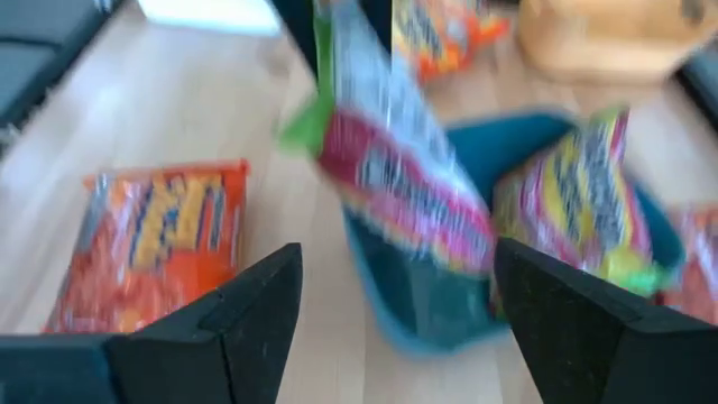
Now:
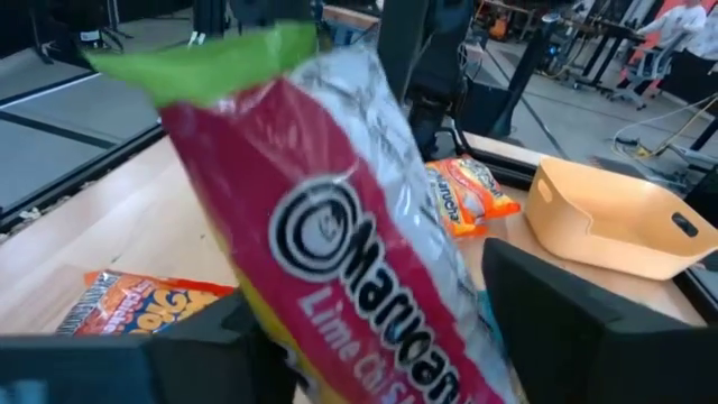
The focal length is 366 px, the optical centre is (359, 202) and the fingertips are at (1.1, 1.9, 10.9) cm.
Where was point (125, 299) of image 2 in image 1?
[128, 197]
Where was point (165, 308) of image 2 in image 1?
[167, 197]
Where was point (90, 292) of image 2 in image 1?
[95, 197]
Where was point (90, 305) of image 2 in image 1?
[99, 208]
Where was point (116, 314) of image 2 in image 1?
[125, 211]
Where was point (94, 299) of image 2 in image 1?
[101, 202]
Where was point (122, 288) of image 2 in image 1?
[122, 188]
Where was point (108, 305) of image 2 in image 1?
[115, 205]
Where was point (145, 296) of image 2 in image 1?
[145, 191]
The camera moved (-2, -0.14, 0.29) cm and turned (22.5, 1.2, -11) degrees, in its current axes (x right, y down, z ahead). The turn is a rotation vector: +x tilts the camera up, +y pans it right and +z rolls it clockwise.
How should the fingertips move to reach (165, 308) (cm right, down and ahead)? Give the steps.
In image 1: (167, 197)
Lens distortion: small
Corrected for the turn = (167, 197) rotated by (-22.5, -1.2, 11) degrees = (137, 306)
Disparity in x = 137 − 165 = -28 px
Pixels from centre = 137 − 359 = -222 px
Depth = (focal length × move right − pixels from centre × move ahead) ÷ disparity = (366 × (-2) − (-222) × 0.29) ÷ (-28) = (-732 − (-64.38)) ÷ (-28) = -667.62 ÷ (-28) = 23.8 cm
Right of the camera ≈ -12.7 cm
Down from the camera ≈ 7.0 cm
Offset = (right, down, depth) − fingertips = (-12.7, 7.0, 23.8) − (1.1, 1.9, 10.9) = (-13.8, 5.1, 12.9) cm
If I closed now, would that point be between the fingertips? no
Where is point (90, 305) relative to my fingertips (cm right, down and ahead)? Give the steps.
In image 1: (99, 208)
Lens distortion: small
Corrected for the turn = (99, 208) rotated by (-22.5, -1.2, 11) degrees = (61, 304)
Disparity in x = 61 − 90 = -29 px
Pixels from centre = 61 − 359 = -298 px
Depth = (focal length × move right − pixels from centre × move ahead) ÷ disparity = (366 × (-2) − (-298) × 0.29) ÷ (-29) = (-732 − (-86.42)) ÷ (-29) = -645.58 ÷ (-29) = 22.3 cm
Right of the camera ≈ -16.6 cm
Down from the camera ≈ 6.4 cm
Offset = (right, down, depth) − fingertips = (-16.6, 6.4, 22.3) − (1.1, 1.9, 10.9) = (-17.7, 4.5, 11.4) cm
If I closed now, would that point be between the fingertips? no
